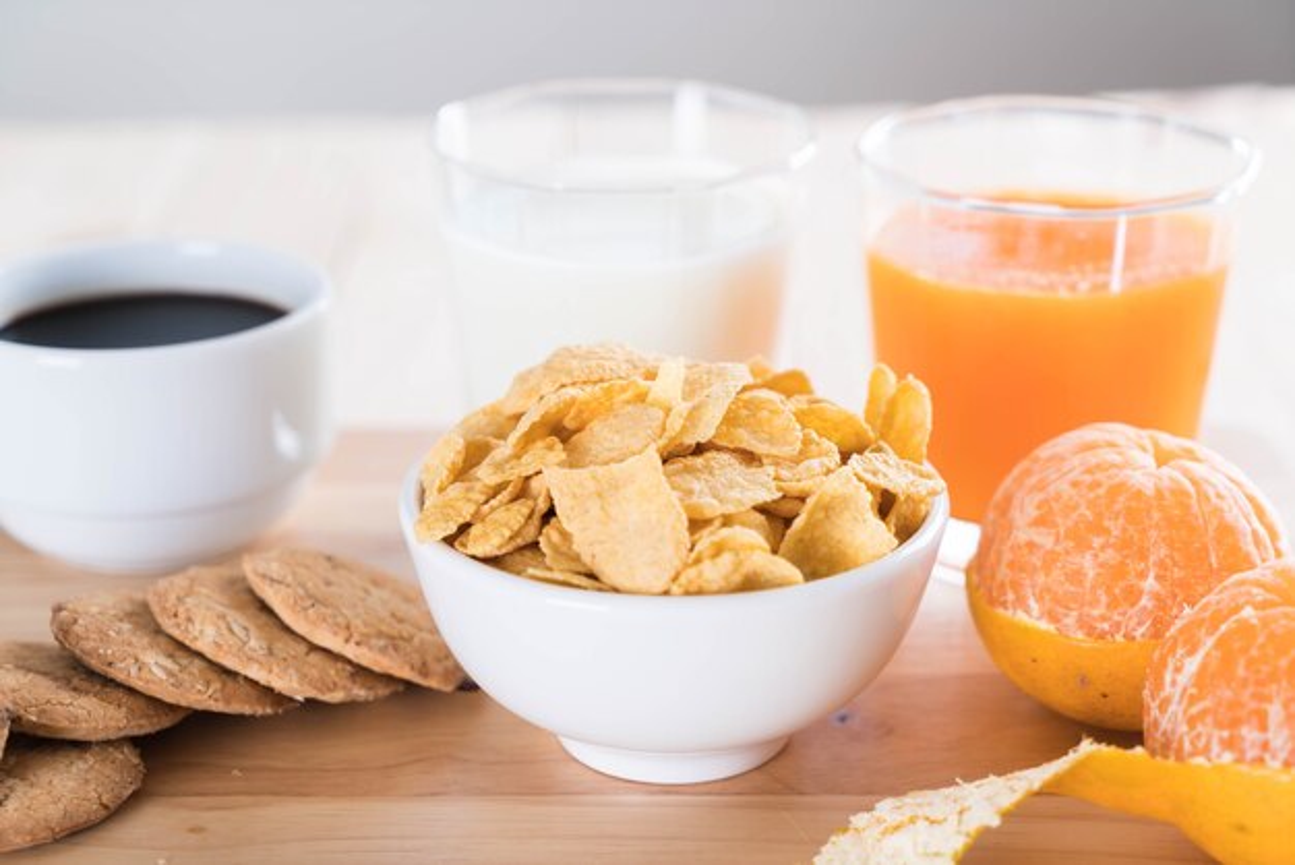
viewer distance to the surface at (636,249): 65.4 cm
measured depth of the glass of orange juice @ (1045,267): 62.0 cm
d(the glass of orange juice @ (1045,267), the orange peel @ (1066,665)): 11.0 cm
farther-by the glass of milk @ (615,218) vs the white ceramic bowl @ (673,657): 14.0 cm
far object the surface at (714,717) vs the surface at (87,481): the surface at (87,481)
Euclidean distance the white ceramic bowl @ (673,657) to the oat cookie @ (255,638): 9.8 cm
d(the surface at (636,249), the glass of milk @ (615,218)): 0.9 cm
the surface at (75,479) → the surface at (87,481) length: 0.3 cm
